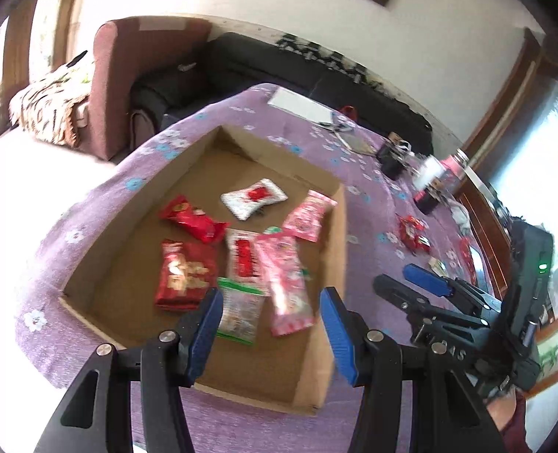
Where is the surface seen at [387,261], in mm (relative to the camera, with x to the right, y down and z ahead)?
(166, 52, 318)

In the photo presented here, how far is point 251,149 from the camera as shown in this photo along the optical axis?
324 mm

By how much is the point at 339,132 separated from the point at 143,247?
22.26 inches

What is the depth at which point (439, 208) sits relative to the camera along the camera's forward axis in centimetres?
57.6

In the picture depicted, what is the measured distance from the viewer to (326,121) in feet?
1.98

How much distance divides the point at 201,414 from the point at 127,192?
0.22 m

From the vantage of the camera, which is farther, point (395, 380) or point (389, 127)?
point (389, 127)

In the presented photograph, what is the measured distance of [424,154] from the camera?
146.7 cm

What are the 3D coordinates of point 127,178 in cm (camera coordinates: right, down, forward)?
(-17.5, -5.8, 21.7)

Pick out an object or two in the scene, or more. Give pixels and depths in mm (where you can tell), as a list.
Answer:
- bottle (456, 165): 568 mm
- shallow cardboard box (339, 250): 243 mm
- clear green-topped bag (240, 311)
- maroon armchair (135, 73): 866 mm
- long pink pack (286, 283): 199 mm

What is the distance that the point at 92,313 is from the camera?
0.13m

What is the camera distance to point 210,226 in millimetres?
208

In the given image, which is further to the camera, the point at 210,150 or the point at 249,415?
the point at 210,150

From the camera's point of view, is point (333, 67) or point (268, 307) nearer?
point (268, 307)

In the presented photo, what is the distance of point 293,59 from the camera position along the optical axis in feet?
4.11

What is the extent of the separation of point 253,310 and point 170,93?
1.30m

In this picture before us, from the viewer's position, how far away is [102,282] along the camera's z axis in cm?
14.5

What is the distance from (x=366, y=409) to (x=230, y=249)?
183mm
